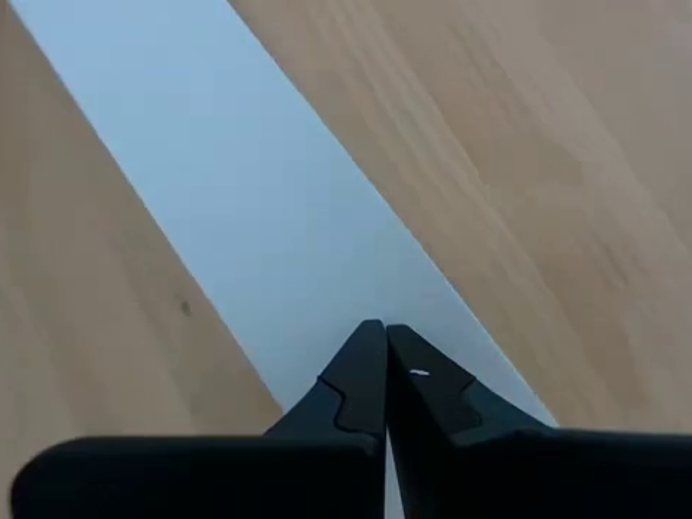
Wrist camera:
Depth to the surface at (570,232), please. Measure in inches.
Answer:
approximately 6.2 in
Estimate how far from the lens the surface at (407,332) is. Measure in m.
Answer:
approximately 0.097 m
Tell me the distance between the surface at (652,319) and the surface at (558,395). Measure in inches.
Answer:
approximately 1.5 in
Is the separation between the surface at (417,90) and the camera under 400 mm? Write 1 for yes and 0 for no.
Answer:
1
